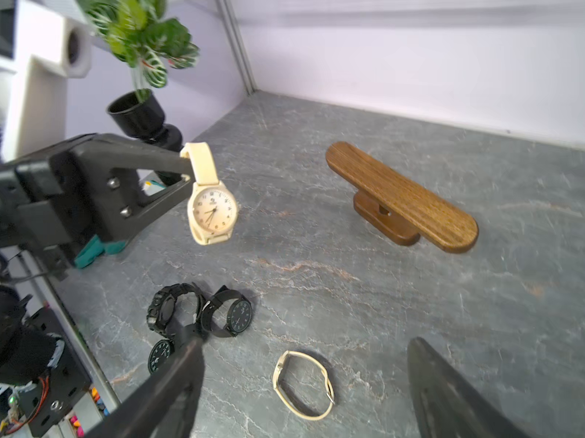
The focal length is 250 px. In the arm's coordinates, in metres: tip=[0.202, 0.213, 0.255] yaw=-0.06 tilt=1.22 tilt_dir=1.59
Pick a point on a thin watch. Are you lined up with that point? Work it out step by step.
Thin watch: pixel (303, 385)
Spot straight below the gripper: (347, 422)
Offset right in the picture ≈ -0.049 m
Offset up in the picture ≈ 0.033 m
Picture right, in the arm's axes = (cos(yaw), sin(yaw)) = (cos(-0.06), sin(-0.06)) = (0.998, -0.060)
Picture up, in the arm's axes = (-sin(yaw), cos(yaw)) = (0.060, 0.998)
Move = offset right * picture right + offset up * picture up = -0.049 * (0.998, -0.060) + 0.033 * (0.060, 0.998) = (-0.047, 0.036) m
Goal = tip + move = (0.202, 0.213) + (-0.047, 0.036) = (0.155, 0.249) m
Length of the move = sqrt((-0.047)^2 + 0.036^2) = 0.059 m
Lined up (within 0.02 m)? 0.059 >= 0.02, so no
